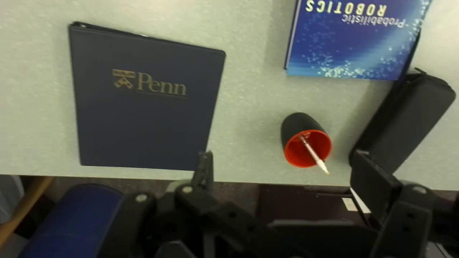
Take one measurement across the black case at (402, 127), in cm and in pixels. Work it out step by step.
True size ≈ 10.1 cm
Edge pixels: (379, 109), (420, 141)
Size in the image = √((420 − 379)² + (141 − 109)²) = 52 px
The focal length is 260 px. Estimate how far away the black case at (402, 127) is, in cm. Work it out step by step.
Depth = focal length × true size / size in the image = 260 × 10.1 / 52 = 50.5 cm
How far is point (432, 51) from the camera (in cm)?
48.7
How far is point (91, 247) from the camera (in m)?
1.35
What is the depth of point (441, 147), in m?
0.62
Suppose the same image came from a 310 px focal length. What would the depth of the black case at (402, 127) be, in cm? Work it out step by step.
Depth = focal length × true size / size in the image = 310 × 10.1 / 52 = 60.2 cm
